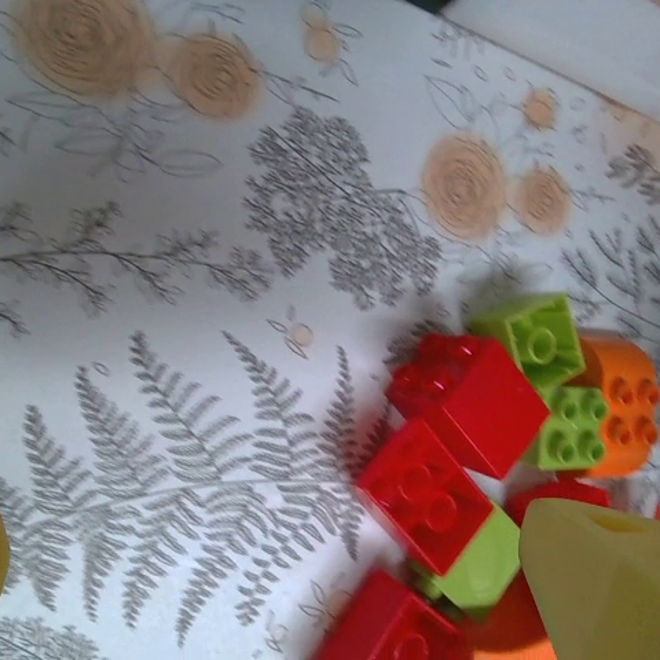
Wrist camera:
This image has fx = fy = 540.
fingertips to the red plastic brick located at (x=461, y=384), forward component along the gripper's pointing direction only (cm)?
7.8 cm
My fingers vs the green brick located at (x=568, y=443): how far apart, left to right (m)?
right by 0.117 m
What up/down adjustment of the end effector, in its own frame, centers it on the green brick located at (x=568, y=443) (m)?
down by 0.054 m
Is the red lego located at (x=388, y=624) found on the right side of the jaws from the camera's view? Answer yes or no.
yes
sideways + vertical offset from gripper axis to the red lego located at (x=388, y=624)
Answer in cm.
right by 4.3 cm and down by 9.2 cm
